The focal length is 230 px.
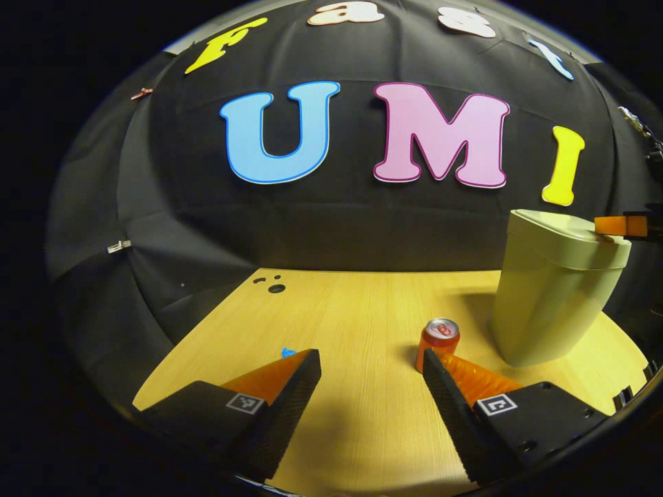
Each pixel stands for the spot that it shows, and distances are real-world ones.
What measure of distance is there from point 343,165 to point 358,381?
0.533 metres

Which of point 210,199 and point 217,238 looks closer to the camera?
point 210,199

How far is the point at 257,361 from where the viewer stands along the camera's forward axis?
14.41 inches

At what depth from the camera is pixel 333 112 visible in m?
0.457

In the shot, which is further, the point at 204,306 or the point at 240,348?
the point at 204,306

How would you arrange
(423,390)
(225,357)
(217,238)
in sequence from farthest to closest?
(217,238) → (225,357) → (423,390)

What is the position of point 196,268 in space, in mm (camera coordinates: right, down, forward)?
(-496, 76, 693)

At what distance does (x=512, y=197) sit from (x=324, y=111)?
55.1 centimetres

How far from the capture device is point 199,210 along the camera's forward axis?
2.102 feet

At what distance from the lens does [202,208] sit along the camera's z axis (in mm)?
636

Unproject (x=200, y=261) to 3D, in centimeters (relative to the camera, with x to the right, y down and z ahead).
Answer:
(-47.4, 4.6, 69.5)

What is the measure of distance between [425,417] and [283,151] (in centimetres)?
69.3

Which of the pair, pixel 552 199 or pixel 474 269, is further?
pixel 474 269

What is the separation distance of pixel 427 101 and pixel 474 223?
1.298 ft

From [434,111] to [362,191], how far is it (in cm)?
30.4

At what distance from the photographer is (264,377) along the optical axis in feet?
0.343

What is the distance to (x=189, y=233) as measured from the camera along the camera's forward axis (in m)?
0.660

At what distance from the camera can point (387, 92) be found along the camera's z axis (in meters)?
0.401

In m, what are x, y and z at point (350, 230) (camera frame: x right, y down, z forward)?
(0.052, -0.056, 0.610)

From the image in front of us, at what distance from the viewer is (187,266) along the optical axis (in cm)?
67.6

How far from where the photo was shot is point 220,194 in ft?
1.984

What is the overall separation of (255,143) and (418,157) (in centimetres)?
42.3

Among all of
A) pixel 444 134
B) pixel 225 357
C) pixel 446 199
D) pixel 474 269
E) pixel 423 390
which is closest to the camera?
pixel 423 390
